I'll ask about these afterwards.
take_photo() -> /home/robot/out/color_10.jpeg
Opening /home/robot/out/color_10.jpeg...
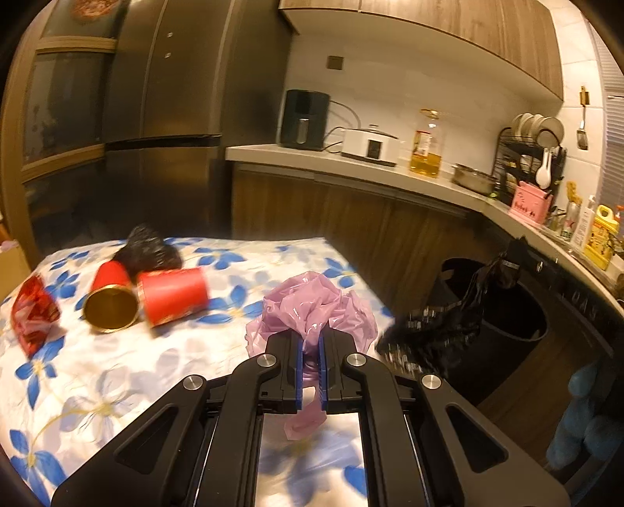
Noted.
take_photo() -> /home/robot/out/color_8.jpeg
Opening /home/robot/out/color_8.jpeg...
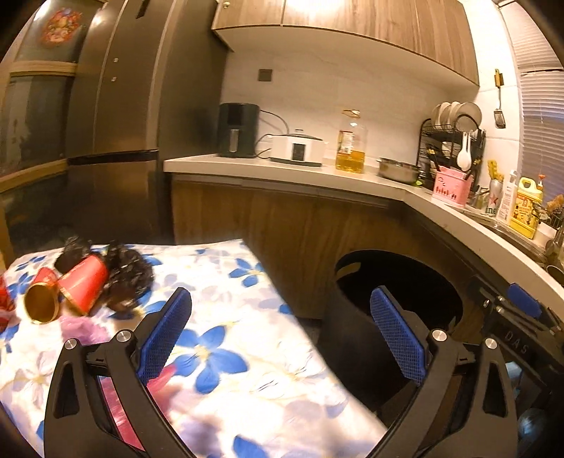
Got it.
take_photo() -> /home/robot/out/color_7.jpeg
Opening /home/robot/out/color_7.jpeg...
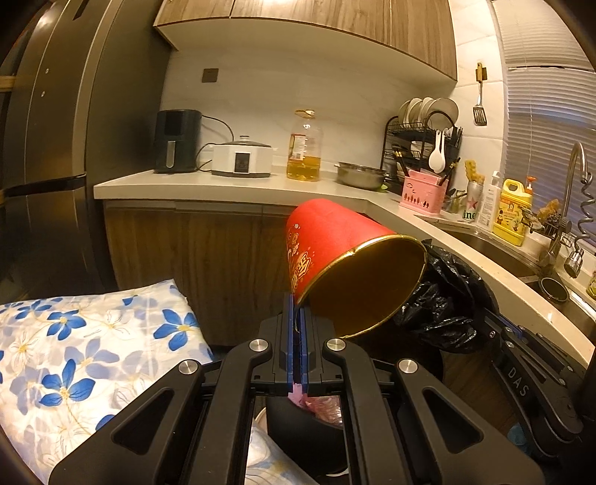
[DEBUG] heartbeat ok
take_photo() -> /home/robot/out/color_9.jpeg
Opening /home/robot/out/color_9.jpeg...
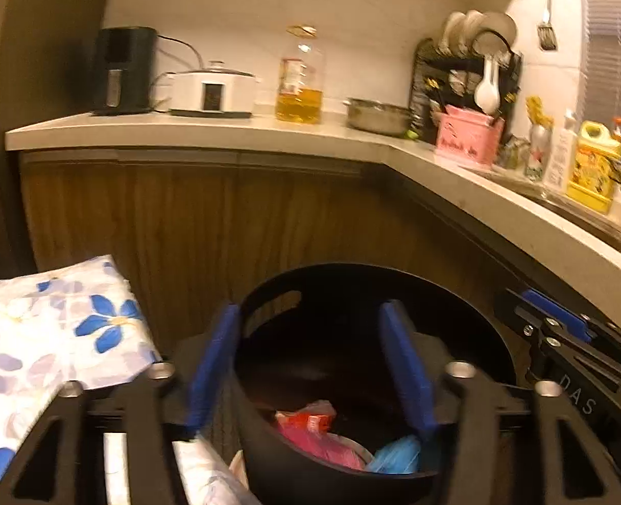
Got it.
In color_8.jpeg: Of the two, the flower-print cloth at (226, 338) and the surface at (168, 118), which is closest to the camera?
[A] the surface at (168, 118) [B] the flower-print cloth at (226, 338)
B
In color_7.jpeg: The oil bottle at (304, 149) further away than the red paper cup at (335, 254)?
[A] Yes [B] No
A
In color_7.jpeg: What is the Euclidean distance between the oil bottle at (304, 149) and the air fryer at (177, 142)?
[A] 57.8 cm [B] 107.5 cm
A
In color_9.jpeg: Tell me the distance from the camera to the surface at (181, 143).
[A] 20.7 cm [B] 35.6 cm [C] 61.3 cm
C
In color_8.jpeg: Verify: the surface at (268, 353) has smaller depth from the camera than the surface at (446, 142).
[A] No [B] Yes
B
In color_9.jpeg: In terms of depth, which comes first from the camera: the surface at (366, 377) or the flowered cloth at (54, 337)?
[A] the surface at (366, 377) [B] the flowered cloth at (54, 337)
B
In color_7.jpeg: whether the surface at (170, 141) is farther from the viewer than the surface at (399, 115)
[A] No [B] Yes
A
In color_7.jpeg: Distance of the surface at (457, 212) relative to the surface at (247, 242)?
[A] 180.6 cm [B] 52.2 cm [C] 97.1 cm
C
